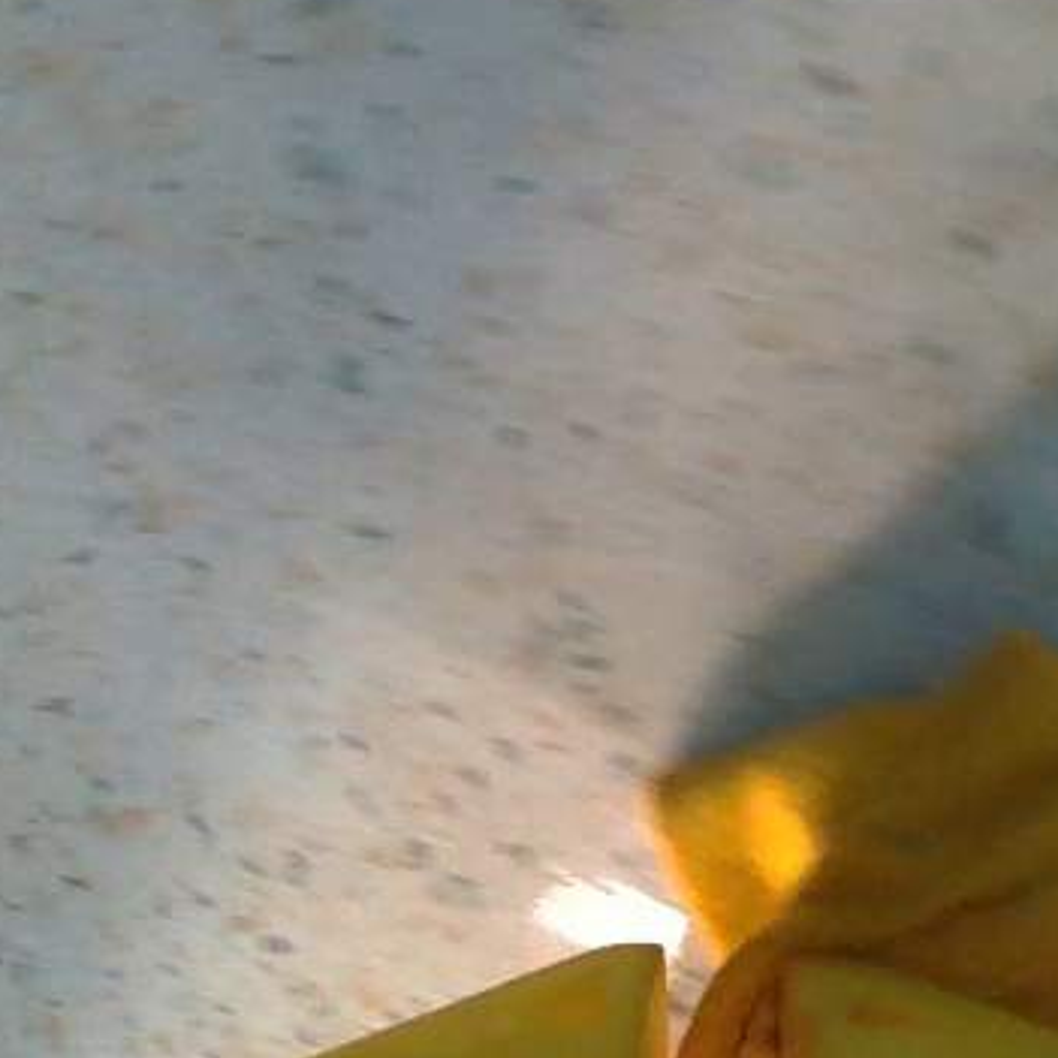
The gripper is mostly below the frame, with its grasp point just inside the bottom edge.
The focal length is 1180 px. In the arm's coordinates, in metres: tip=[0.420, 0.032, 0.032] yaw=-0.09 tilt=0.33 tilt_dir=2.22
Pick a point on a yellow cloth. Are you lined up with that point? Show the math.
Yellow cloth: pixel (999, 836)
Where the gripper would land: (736, 967)
Offset right in the picture ~ 0.021 m
Offset up in the picture ~ 0.011 m
Picture right, in the arm's axes = (cos(yaw), sin(yaw)) = (cos(-0.09), sin(-0.09)) = (0.996, -0.090)
Picture up, in the arm's axes = (-sin(yaw), cos(yaw)) = (0.090, 0.996)
Move = offset right * picture right + offset up * picture up = 0.021 * (0.996, -0.090) + 0.011 * (0.090, 0.996) = (0.022, 0.009) m
New position = tip + move = (0.420, 0.032) + (0.022, 0.009) = (0.442, 0.041) m
Distance to move = sqrt(0.022**2 + 0.009**2) = 0.024 m
Lined up (within 0.02 m)? 0.024 >= 0.02, so no
